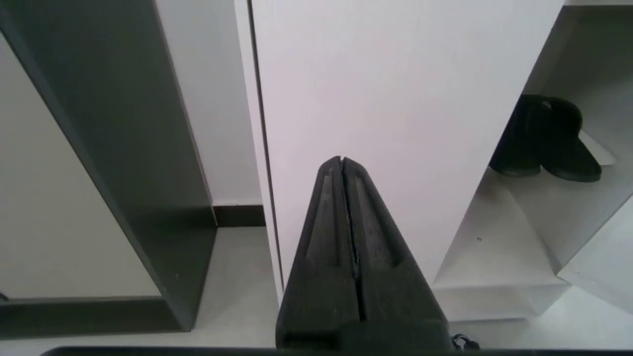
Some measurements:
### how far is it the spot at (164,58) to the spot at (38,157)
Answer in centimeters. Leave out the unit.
25.9

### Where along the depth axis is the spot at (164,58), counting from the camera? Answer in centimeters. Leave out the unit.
50.8

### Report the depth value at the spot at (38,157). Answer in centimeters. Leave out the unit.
31.5

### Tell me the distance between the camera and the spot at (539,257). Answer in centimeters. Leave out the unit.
57.4

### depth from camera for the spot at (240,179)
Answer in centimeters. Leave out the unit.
73.0

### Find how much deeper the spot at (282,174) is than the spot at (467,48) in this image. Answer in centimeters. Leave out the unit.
7.8

